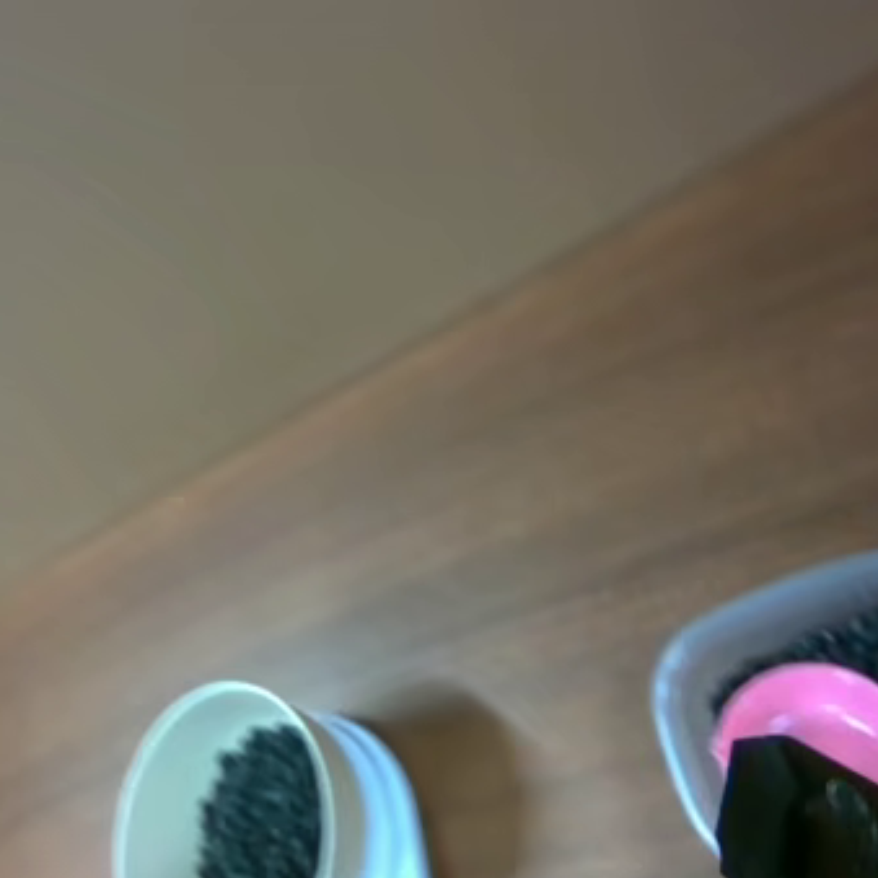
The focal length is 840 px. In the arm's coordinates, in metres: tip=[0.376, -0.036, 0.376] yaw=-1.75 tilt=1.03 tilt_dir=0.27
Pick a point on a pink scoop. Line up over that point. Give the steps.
Pink scoop: pixel (819, 703)
Spot straight below the gripper: (847, 849)
Offset right in the picture ~ 0.008 m (as if seen from straight overhead; perspective puts the point's pixel left of the landing spot)
Offset up in the picture ~ 0.057 m
Picture right, in the arm's axes = (cos(yaw), sin(yaw)) = (cos(-1.75), sin(-1.75)) = (-0.178, -0.984)
Picture up, in the arm's axes = (-sin(yaw), cos(yaw)) = (0.984, -0.178)
Move = offset right * picture right + offset up * picture up = 0.008 * (-0.178, -0.984) + 0.057 * (0.984, -0.178) = (0.055, -0.018) m
Target = tip + move = (0.376, -0.036) + (0.055, -0.018) = (0.431, -0.054) m
Distance to move = sqrt(0.055**2 + (-0.018)**2) = 0.058 m
Lined up before moving (within 0.02 m)? 0.058 >= 0.02, so no
